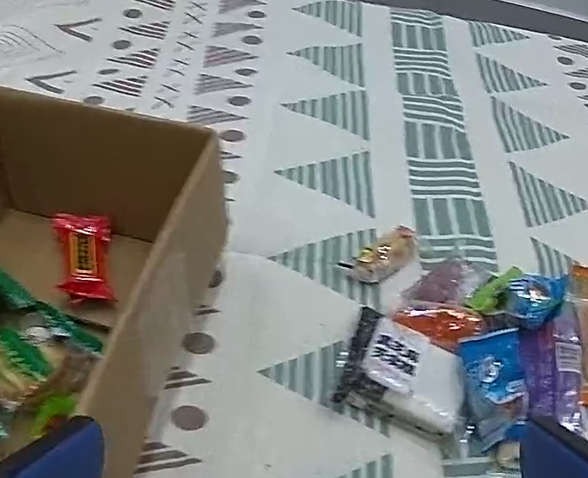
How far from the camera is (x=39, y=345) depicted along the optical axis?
304mm

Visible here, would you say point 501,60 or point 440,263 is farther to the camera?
point 501,60

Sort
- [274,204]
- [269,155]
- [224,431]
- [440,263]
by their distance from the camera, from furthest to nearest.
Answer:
[269,155]
[274,204]
[440,263]
[224,431]

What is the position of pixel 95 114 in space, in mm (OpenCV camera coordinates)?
(-107, -68, 330)

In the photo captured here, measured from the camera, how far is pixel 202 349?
34.6 centimetres

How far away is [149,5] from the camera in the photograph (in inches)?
23.63

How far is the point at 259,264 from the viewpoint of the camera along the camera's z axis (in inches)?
15.52

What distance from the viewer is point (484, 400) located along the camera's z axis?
0.31 meters

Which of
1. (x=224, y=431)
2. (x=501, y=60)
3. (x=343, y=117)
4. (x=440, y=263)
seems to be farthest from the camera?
(x=501, y=60)

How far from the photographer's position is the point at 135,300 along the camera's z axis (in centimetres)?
24.4

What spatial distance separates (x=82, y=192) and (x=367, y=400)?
20.4 cm

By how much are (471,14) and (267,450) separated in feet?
4.97

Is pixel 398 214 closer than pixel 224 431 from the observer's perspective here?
No

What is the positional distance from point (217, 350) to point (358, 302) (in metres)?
0.09

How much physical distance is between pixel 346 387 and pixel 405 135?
9.94 inches

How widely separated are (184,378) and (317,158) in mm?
209

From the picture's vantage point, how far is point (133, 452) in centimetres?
26.4

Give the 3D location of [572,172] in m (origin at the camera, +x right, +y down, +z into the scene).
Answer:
(0.231, -0.057, 0.497)

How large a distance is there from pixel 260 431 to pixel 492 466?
0.13 meters

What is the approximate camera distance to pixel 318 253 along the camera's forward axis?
407 millimetres

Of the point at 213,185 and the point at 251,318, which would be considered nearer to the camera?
the point at 213,185

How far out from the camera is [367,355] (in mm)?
324

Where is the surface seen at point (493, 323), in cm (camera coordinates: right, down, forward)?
(11.8, 4.9, 36.4)
